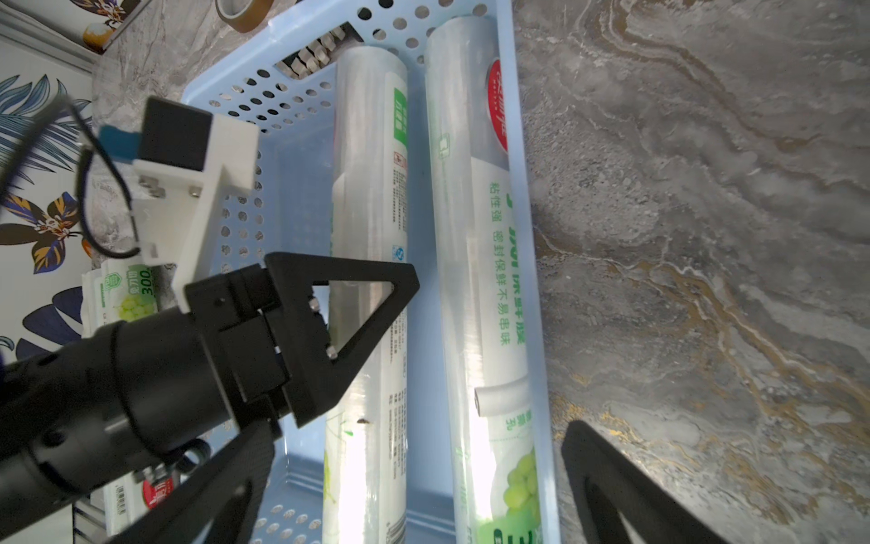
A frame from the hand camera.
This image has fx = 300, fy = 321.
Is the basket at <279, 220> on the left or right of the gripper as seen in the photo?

Left.

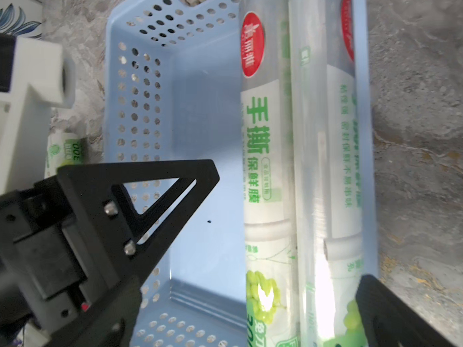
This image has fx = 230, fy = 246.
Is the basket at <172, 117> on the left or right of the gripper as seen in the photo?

Left.

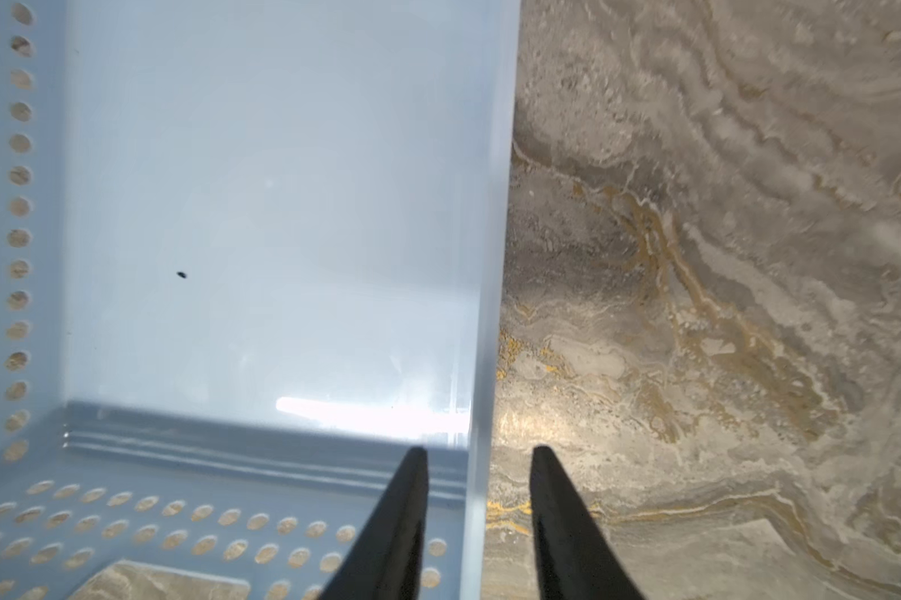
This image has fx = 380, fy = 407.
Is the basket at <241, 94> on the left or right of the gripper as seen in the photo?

Left.

